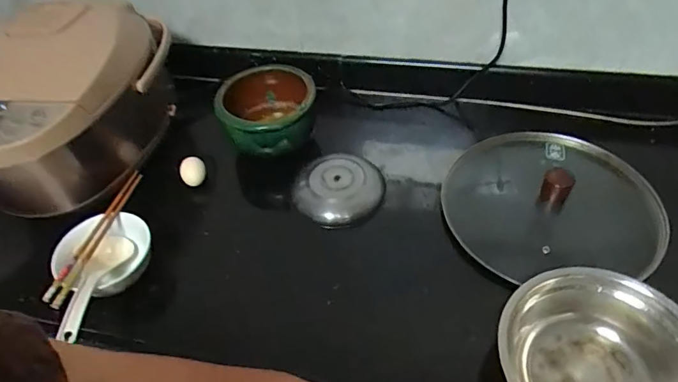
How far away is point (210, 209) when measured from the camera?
0.76 metres

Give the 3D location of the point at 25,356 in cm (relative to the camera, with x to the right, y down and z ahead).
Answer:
(-14.3, 7.5, 21.6)

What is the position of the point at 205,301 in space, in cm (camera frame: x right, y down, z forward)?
(-18.4, 15.2, 65.5)

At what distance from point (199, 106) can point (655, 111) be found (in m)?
0.83

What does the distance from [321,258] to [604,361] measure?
0.37m

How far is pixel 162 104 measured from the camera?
0.81 metres

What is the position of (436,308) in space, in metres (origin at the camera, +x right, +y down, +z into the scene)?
(0.131, 0.157, 0.636)

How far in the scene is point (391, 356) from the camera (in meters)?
0.63

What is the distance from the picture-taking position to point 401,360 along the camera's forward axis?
62.8 centimetres

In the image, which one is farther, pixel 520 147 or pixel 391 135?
pixel 391 135

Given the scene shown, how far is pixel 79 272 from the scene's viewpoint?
0.62m

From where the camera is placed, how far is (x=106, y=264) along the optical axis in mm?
675

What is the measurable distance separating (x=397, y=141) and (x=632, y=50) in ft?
1.41

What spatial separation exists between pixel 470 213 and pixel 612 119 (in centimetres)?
30.8

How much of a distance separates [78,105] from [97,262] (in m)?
0.22

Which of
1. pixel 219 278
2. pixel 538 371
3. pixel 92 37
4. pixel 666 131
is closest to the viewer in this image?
pixel 538 371

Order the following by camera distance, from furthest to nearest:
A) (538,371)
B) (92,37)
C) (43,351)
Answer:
1. (92,37)
2. (538,371)
3. (43,351)

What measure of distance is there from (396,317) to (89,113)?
0.50m

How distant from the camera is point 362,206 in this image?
0.73 m

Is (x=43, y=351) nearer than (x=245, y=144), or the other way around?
(x=43, y=351)

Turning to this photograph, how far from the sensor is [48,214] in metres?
0.69

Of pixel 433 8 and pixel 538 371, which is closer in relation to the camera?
pixel 538 371

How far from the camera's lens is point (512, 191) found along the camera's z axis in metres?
0.80
